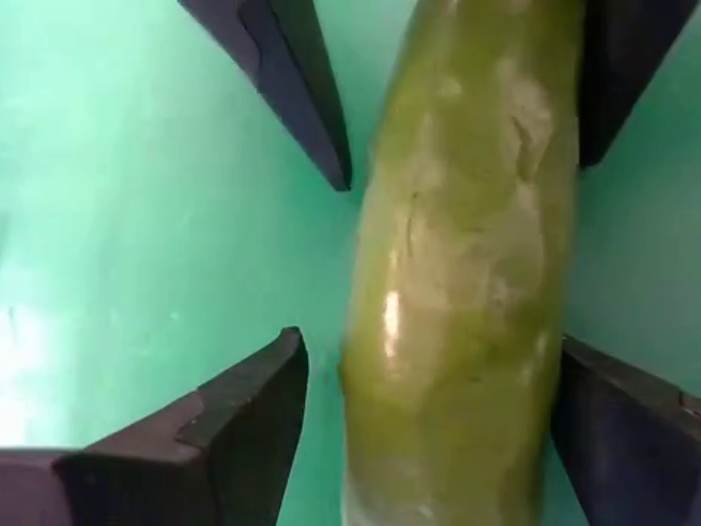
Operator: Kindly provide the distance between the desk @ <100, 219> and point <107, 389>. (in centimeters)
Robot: approximately 5.0 cm
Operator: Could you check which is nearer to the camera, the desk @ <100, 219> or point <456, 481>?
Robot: point <456, 481>
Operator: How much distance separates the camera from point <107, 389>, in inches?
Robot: approximately 5.2 in
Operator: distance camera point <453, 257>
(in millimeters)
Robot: approximately 79 mm
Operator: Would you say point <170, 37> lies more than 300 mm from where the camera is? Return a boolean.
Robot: false
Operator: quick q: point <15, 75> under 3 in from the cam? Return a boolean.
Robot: false
